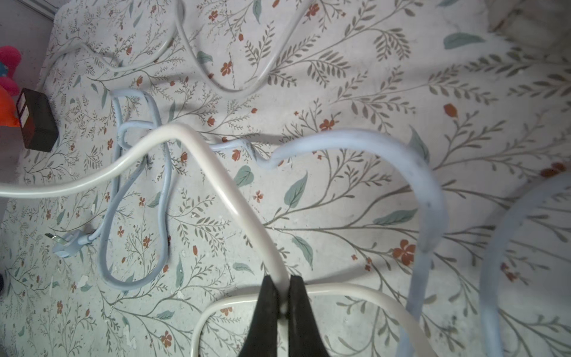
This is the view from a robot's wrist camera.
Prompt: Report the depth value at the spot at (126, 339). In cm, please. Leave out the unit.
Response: 24.1

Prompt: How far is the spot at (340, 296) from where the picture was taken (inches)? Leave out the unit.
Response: 5.9

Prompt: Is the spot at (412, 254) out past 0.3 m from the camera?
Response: No.

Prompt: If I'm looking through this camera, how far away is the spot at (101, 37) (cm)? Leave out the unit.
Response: 38.7

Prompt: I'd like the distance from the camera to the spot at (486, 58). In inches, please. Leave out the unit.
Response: 5.3

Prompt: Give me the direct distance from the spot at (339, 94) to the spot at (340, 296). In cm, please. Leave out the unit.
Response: 15.3

